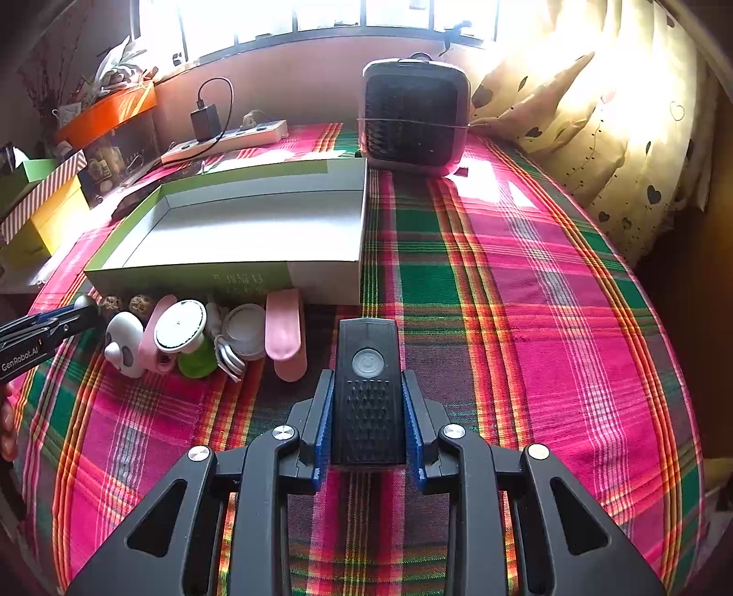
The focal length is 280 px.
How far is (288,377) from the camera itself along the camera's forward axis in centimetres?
13.1

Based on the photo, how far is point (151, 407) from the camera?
0.407ft

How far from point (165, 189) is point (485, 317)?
0.348 m

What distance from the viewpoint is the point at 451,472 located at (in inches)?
2.50

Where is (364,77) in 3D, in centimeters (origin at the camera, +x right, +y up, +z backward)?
(0.1, 23.8, -22.0)

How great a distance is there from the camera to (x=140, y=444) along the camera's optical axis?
10.8 centimetres

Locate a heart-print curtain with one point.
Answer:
(609, 133)

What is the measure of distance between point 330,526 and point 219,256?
200 millimetres

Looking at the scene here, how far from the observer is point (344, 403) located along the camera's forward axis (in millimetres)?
103

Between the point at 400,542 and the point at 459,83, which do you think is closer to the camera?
the point at 400,542

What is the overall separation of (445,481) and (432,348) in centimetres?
9.3

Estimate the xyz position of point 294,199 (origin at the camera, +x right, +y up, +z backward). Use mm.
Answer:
(-67, 104, -252)

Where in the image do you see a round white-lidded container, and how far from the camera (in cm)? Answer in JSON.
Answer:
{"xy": [180, 326], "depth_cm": 12.3}

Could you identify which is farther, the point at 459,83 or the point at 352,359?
the point at 459,83

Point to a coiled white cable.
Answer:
[229,355]

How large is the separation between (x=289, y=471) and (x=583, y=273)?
259 millimetres

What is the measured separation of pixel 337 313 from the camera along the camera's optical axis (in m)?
0.167

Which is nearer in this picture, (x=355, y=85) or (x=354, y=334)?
(x=354, y=334)

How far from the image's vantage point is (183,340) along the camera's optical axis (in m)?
0.118

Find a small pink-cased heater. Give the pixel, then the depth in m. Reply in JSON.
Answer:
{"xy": [415, 117], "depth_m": 0.234}

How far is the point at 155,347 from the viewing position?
12.6 cm

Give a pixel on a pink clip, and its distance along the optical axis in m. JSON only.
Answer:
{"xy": [284, 335], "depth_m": 0.131}
